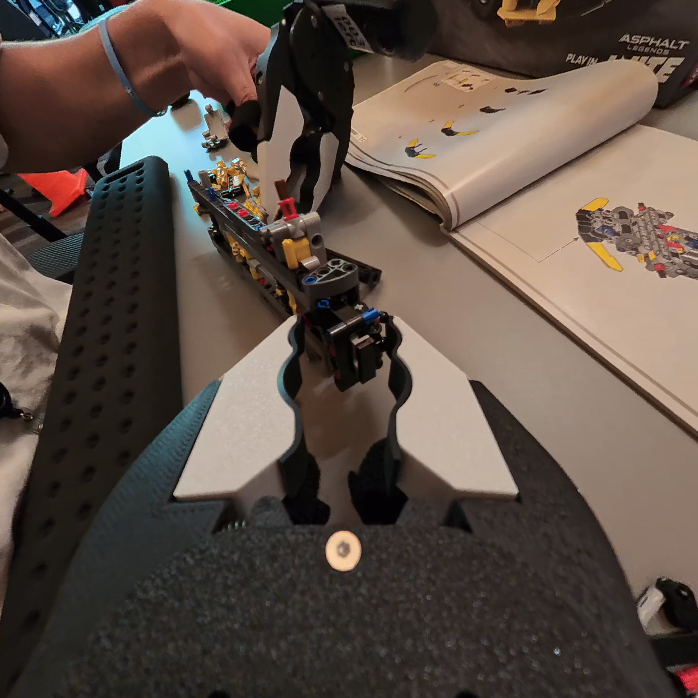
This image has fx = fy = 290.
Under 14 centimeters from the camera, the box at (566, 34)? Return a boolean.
False

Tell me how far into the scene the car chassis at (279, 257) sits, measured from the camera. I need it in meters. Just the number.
0.139

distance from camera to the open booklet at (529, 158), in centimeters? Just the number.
22.3

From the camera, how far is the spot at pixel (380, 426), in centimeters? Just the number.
17.8

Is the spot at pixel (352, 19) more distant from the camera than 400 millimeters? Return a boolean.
False

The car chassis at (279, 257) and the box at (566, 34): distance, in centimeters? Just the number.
37.4

